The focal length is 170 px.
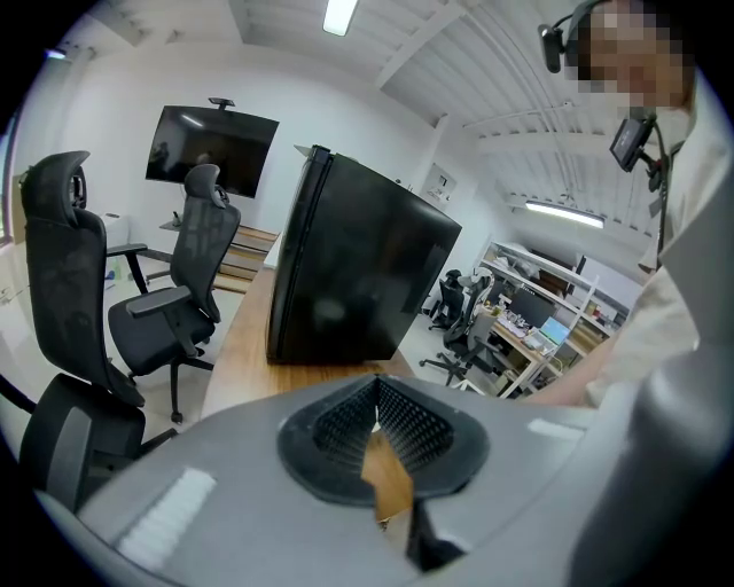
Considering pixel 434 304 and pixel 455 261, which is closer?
pixel 455 261

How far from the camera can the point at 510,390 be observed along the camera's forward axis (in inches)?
53.85

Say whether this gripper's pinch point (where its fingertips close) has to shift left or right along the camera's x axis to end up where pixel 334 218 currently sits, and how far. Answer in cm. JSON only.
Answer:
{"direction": "left", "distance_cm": 6.9}

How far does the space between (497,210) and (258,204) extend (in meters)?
3.74

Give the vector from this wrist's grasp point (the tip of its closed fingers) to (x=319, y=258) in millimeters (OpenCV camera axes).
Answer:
(-101, -114, 201)

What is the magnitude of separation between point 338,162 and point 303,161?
5.894 feet

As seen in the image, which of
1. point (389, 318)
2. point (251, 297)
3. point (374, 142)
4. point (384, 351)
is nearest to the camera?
point (389, 318)

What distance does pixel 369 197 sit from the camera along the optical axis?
0.29 m

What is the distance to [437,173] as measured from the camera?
70.99 inches

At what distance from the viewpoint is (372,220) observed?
0.31m

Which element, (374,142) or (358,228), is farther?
(374,142)

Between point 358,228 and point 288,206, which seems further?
point 288,206

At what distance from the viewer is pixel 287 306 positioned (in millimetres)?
334

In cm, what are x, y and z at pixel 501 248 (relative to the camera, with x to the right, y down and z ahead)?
(253.7, -82.4, 281.6)

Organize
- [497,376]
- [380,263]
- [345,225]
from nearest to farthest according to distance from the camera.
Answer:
[345,225], [380,263], [497,376]

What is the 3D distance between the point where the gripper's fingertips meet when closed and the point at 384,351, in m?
0.43

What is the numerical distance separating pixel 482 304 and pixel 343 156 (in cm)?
163.9

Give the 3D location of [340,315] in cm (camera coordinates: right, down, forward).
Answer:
(-6.8, 5.7, 39.3)

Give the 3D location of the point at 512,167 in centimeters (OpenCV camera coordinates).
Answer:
(216.1, -187.4, 184.9)

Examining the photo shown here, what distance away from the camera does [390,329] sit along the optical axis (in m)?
0.48

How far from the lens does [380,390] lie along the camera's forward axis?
3.97 inches

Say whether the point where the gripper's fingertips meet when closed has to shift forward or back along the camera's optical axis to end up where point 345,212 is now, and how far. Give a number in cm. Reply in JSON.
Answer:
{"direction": "forward", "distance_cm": 17.7}

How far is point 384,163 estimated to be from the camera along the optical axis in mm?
1718

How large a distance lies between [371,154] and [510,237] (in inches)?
137.64

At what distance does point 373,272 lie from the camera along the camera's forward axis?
0.37 meters

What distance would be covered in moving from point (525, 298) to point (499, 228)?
1685 millimetres

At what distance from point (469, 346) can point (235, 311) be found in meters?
2.24
